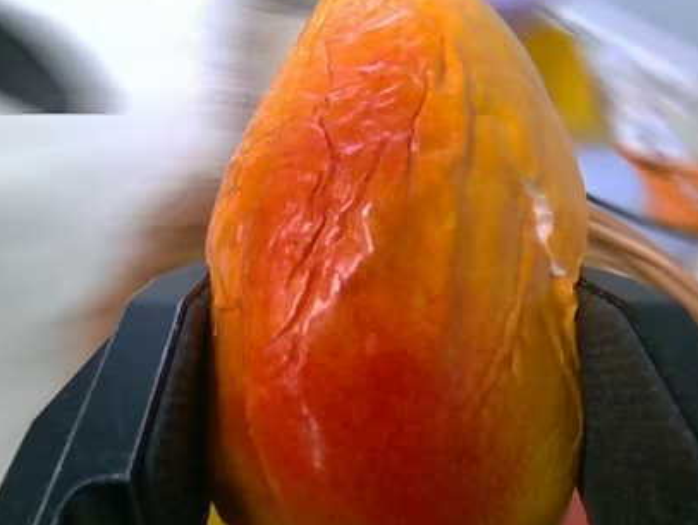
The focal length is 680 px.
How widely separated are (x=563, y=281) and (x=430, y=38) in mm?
33

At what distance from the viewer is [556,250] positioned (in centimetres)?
7.9

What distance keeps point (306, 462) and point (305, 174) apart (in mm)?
30

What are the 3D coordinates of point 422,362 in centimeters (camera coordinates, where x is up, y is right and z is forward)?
(-1.0, 0.7, 6.7)

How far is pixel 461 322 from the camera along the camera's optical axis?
0.069 m

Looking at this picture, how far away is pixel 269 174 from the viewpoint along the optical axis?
0.077 meters

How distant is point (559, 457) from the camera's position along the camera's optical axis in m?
0.076

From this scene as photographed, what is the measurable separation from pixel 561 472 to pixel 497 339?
0.058 feet

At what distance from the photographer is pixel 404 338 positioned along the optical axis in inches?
2.65

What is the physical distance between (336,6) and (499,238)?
4.4 cm

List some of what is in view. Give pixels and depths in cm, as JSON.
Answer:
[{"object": "red-yellow mango", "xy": [396, 305], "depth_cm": 6.8}]

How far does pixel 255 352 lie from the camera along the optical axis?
0.229 ft

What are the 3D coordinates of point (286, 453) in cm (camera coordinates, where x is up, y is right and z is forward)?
(-1.9, -0.6, 6.7)

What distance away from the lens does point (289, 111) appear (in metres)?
0.082

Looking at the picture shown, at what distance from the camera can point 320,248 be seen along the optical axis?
0.070 meters
